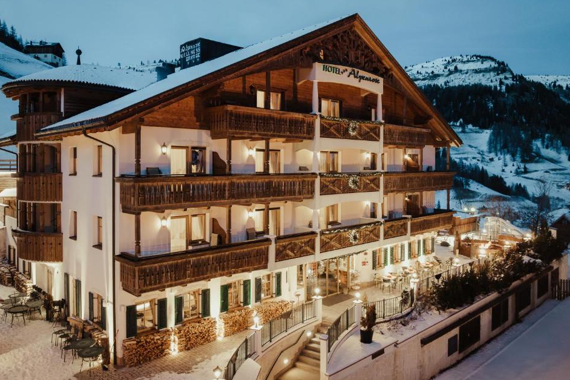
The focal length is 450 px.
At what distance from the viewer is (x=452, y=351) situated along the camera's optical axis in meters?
20.4

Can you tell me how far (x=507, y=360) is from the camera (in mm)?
21362

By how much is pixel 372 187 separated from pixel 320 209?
3262 millimetres

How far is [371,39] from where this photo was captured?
76.5 ft

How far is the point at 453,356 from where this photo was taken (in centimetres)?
2052

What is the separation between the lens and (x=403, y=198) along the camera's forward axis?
92.2 feet

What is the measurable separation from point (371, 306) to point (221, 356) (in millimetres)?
5795

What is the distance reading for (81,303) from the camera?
60.7 ft

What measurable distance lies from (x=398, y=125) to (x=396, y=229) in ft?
19.2

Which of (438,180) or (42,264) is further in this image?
(438,180)

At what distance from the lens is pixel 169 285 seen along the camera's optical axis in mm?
15374

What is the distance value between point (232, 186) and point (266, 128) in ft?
9.55

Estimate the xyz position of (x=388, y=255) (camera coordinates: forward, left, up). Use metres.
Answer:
(26.53, -6.13, -3.89)

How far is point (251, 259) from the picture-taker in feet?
58.7

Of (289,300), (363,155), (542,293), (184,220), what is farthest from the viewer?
(542,293)

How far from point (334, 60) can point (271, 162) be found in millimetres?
5938

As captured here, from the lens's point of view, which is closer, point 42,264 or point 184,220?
point 184,220

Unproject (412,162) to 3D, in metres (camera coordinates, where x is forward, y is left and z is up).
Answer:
(28.73, -8.13, 1.73)

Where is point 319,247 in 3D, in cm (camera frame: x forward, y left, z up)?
(2072, -160, -265)

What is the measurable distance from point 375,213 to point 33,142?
1792 cm

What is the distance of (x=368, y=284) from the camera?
25.2 metres

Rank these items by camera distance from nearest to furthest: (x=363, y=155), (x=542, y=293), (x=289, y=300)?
1. (x=289, y=300)
2. (x=363, y=155)
3. (x=542, y=293)

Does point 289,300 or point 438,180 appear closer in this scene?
point 289,300
